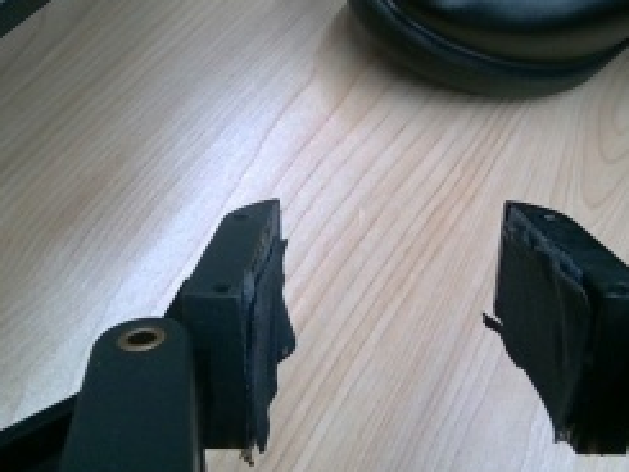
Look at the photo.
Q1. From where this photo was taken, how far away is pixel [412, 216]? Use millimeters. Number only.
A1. 212

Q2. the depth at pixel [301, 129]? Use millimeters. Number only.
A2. 215

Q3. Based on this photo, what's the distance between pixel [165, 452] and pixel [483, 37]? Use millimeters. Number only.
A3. 201

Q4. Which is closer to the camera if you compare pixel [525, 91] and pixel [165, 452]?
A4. pixel [165, 452]

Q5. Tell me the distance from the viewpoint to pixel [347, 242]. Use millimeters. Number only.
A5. 201

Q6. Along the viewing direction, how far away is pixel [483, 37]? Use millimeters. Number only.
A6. 212

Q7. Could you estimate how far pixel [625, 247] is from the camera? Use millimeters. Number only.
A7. 234

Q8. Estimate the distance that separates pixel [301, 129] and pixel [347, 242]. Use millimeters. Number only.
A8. 49

